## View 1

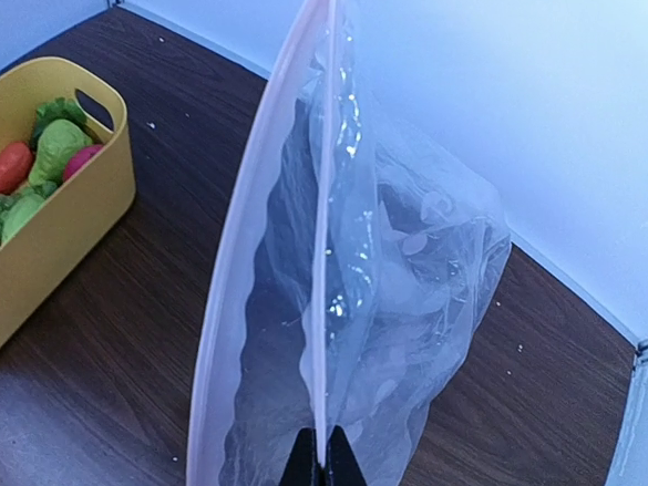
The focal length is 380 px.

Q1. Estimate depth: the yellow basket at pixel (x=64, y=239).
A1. approx. 27.1cm

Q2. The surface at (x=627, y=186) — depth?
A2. approx. 33.3cm

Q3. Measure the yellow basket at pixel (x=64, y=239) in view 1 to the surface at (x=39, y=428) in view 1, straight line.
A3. approx. 17.7cm

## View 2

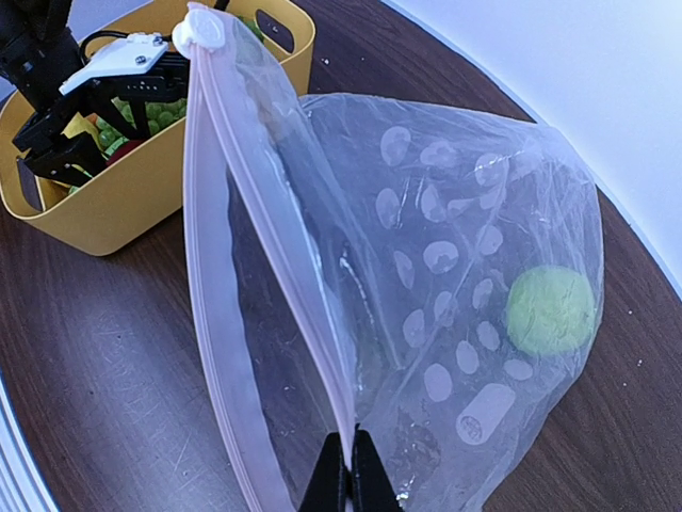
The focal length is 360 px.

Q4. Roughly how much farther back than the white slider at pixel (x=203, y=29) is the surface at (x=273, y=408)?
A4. approx. 17.4cm

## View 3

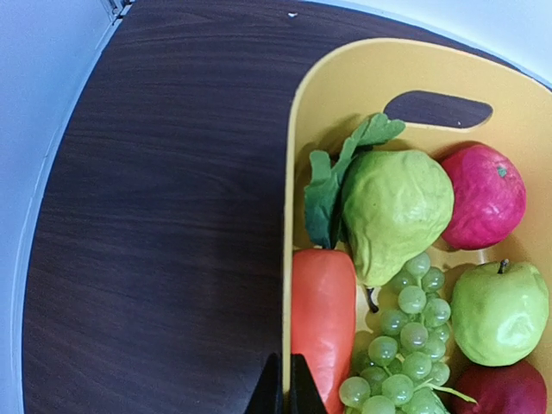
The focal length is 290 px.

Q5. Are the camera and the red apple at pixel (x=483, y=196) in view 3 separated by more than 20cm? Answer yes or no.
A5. no

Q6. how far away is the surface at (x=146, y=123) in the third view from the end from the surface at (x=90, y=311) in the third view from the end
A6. approx. 25.1cm

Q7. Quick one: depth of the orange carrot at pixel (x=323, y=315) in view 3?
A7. approx. 14.4cm

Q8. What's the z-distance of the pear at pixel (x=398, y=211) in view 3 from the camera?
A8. approx. 14.5cm

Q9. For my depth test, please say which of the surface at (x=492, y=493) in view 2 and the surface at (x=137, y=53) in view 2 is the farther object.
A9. the surface at (x=492, y=493) in view 2

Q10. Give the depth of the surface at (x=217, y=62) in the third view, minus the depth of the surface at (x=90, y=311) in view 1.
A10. -6.4cm

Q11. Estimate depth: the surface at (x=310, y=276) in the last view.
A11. approx. 14.9cm

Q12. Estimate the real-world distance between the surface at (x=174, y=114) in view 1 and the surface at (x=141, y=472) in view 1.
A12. approx. 41.1cm

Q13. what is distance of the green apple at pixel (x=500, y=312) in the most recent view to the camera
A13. approx. 13.5cm

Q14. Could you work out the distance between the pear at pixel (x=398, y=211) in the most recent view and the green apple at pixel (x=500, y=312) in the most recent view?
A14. approx. 9.4cm

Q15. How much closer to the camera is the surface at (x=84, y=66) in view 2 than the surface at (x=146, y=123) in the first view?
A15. 24.0cm

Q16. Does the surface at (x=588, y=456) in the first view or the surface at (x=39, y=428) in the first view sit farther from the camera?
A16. the surface at (x=588, y=456) in the first view

